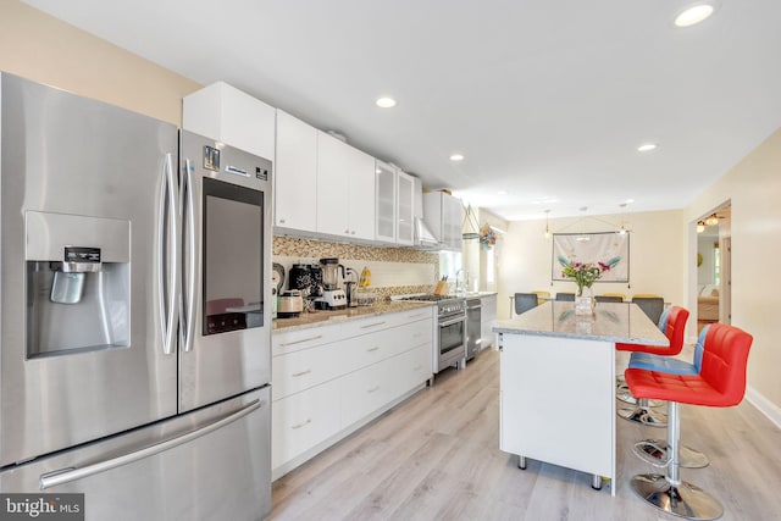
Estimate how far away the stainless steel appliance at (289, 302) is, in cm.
254.9
